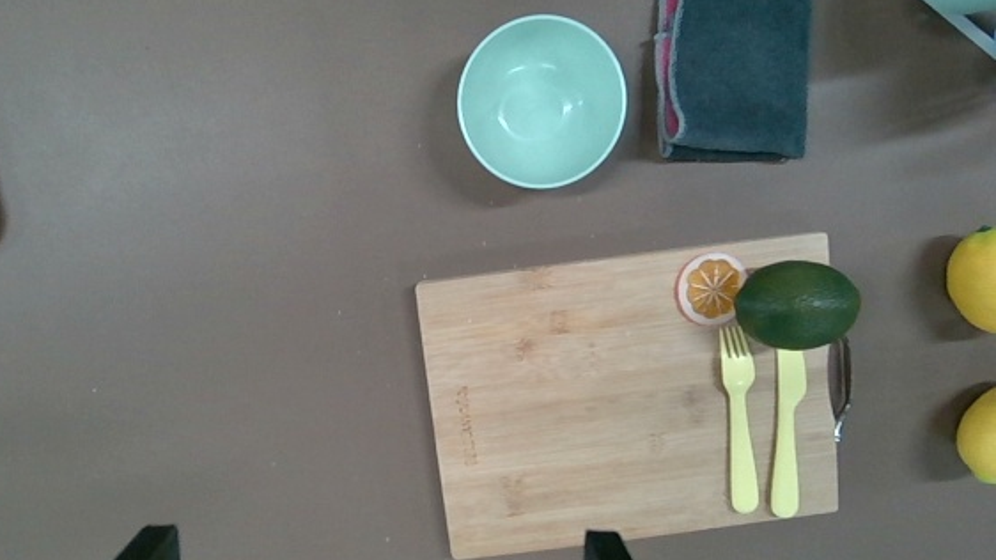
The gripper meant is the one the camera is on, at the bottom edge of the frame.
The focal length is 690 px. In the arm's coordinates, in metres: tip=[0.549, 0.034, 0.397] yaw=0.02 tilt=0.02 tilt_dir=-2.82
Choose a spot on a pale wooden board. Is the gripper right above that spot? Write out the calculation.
Pale wooden board: at (576, 396)
Spot straight below the gripper: (422, 314)
Error right in the image ~ 0.124 m
Error up in the image ~ -0.069 m
Image right, in the arm's axes = (cos(yaw), sin(yaw)) = (cos(0.02), sin(0.02)) = (1.000, 0.020)
Image up, in the arm's axes = (-sin(yaw), cos(yaw)) = (-0.020, 1.000)
Move = error right * image right + error up * image up = 0.124 * (1.000, 0.020) + (-0.069) * (-0.020, 1.000) = (0.125, -0.067) m
Goal = tip + move = (0.549, 0.034) + (0.125, -0.067) = (0.674, -0.033) m
Distance to move = sqrt(0.125**2 + (-0.067)**2) = 0.142 m
Lined up (within 0.02 m)? 0.142 >= 0.02, so no
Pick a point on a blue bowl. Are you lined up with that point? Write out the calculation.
Blue bowl: at (541, 98)
Spot straight below the gripper: (422, 314)
Error right in the image ~ 0.093 m
Error up in the image ~ 0.164 m
Image right, in the arm's axes = (cos(yaw), sin(yaw)) = (cos(0.02), sin(0.02)) = (1.000, 0.020)
Image up, in the arm's axes = (-sin(yaw), cos(yaw)) = (-0.020, 1.000)
Move = error right * image right + error up * image up = 0.093 * (1.000, 0.020) + 0.164 * (-0.020, 1.000) = (0.090, 0.166) m
Goal = tip + move = (0.549, 0.034) + (0.090, 0.166) = (0.639, 0.200) m
Distance to move = sqrt(0.090**2 + 0.166**2) = 0.189 m
Lined up (within 0.02 m)? 0.189 >= 0.02, so no
